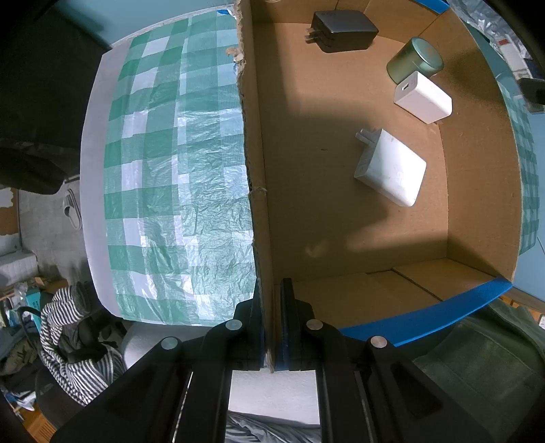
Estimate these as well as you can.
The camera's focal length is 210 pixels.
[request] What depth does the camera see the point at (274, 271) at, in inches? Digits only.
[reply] 7.5
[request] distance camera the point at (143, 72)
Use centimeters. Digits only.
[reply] 16.1
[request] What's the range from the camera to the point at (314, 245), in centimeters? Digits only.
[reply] 18.8
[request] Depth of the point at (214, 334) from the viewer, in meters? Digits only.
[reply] 0.073
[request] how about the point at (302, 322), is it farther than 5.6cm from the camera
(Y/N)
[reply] Y.
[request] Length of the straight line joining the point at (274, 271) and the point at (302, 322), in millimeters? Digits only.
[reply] 105
